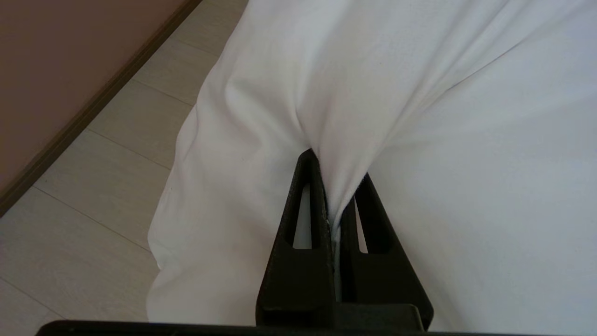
(1) Quick one: depth of point x=187, y=101?
Solution: 86.9 cm
(2) In this picture, how far from the camera is point x=216, y=22?
Solution: 96.9 cm
(3) Between point x=187, y=101 and point x=216, y=22, how far is it?
Solution: 30.2 cm
